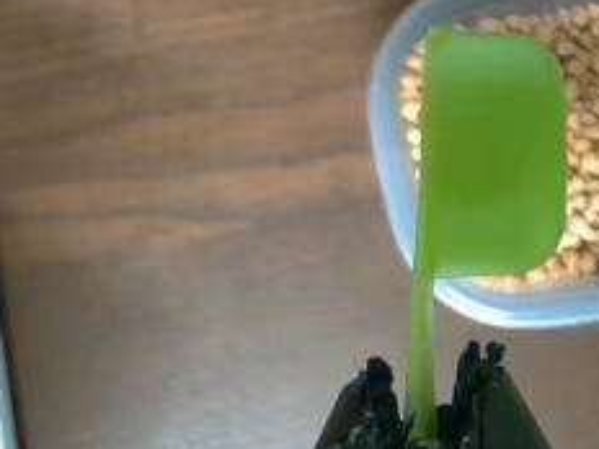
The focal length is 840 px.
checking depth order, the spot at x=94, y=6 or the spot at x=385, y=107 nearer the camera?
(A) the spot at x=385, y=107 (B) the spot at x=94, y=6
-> (A)
